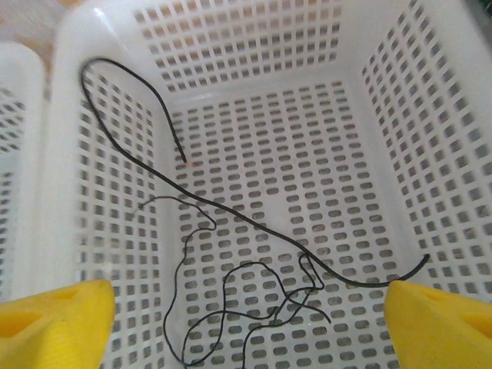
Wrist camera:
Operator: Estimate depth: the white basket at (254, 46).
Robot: 0.262 m
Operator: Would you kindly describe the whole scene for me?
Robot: The photo looks down into a white plastic basket holding a thicker dark cable and some thinner, tangled dark cord. Part of another white basket can be seen at the left edge. The gripper's fingers reach in from the lower left and lower right.
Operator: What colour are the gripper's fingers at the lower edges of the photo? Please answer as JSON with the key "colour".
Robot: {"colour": "yellow"}
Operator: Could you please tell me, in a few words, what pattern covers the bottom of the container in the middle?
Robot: Rows of small rounded holes
